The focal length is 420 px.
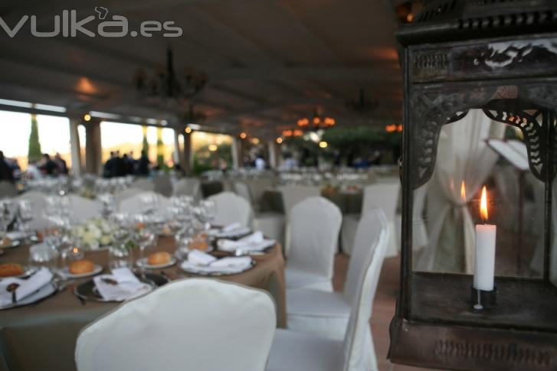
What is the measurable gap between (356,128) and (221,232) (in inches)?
969

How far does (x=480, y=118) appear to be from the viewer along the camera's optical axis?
138 centimetres

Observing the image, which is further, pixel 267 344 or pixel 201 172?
pixel 201 172

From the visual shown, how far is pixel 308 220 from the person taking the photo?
3089 millimetres

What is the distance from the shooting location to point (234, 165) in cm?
2807

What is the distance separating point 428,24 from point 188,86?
763 cm

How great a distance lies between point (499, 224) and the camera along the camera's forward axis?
664mm

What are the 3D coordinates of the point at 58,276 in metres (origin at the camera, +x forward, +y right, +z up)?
(1.90, -0.99, -0.41)

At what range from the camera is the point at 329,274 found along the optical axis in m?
3.04

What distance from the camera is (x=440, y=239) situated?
90 cm

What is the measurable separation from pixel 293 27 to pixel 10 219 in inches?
285

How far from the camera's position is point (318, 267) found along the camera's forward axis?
10.1 ft

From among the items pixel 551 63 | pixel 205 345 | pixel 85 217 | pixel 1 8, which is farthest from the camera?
pixel 1 8

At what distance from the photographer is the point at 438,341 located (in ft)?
1.84

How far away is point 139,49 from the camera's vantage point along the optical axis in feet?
33.3

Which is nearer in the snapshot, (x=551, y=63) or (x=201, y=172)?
(x=551, y=63)

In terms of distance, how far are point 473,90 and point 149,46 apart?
10543 millimetres

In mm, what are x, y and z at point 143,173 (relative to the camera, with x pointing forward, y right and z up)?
(14061, -4500, 410)

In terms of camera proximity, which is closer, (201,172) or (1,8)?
(1,8)

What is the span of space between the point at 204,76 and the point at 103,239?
5.98 meters

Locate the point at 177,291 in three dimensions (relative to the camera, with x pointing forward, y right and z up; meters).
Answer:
(1.00, -0.24, -0.25)

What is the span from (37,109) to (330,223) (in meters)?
13.8

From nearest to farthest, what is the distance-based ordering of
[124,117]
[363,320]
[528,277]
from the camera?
[528,277], [363,320], [124,117]
